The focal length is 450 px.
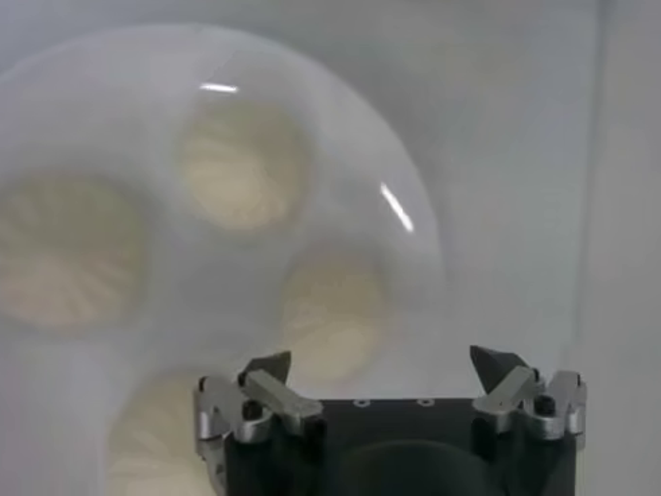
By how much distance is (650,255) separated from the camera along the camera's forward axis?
0.369 metres

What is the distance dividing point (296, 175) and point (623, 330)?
0.320 m

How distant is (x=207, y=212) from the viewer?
0.288m

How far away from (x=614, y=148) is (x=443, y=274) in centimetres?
24.3

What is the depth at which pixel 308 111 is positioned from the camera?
302 mm

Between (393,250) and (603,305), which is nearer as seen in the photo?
(393,250)

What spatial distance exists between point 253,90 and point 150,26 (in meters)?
0.073

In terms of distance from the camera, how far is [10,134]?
0.240 m

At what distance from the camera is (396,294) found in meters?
0.330

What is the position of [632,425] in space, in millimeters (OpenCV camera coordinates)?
(259, 152, 357)

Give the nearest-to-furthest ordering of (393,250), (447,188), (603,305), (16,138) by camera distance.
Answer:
(16,138) → (393,250) → (447,188) → (603,305)

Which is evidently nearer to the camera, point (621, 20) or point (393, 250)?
point (393, 250)

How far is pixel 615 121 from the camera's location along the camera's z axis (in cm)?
42.2

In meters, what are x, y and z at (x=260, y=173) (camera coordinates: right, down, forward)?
(-0.046, -0.050, 0.301)

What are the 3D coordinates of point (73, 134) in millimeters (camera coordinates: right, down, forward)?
(-142, -63, 255)

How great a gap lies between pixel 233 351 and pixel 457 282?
0.186 meters

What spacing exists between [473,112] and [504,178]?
6.4 centimetres

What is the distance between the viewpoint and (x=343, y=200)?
12.57 inches

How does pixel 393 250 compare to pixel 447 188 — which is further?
pixel 447 188

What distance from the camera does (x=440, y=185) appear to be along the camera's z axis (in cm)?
36.0

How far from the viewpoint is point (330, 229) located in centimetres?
31.8

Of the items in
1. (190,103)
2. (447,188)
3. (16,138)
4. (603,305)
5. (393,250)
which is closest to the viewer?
(16,138)

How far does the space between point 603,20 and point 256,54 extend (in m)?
0.388
